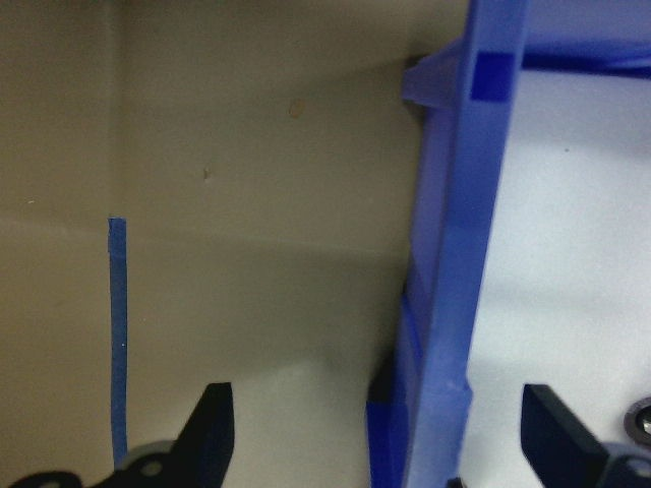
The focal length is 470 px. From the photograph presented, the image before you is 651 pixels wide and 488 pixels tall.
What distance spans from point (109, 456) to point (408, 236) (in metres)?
0.228

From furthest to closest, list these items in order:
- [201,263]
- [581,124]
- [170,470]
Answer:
[201,263], [581,124], [170,470]

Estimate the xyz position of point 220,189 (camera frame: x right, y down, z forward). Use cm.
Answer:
(-5.6, -2.8, 24.2)

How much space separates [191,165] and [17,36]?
10.1 centimetres

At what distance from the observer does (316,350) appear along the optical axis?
265 millimetres

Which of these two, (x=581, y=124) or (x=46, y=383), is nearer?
(x=581, y=124)

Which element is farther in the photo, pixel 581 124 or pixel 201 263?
pixel 201 263

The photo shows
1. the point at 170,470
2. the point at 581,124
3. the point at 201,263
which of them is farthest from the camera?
the point at 201,263

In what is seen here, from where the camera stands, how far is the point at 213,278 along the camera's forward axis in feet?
0.840

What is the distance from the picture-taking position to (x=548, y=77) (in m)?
0.214

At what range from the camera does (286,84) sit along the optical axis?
0.227 m

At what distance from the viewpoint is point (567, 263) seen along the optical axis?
233 millimetres

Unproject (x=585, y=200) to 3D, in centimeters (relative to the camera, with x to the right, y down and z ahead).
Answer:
(12.7, -2.2, 23.4)

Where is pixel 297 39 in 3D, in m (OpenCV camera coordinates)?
(-0.015, -0.097, 0.222)

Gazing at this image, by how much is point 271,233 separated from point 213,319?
0.198 feet

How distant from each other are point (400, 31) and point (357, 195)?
0.080 meters

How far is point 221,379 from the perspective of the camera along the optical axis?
27.1cm

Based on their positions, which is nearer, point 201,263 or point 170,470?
point 170,470

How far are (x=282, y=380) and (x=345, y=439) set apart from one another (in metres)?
0.053

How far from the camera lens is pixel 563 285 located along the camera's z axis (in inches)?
9.51

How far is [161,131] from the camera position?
0.235 meters

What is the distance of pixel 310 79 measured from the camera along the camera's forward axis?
0.226 meters

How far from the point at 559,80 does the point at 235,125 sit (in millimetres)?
154
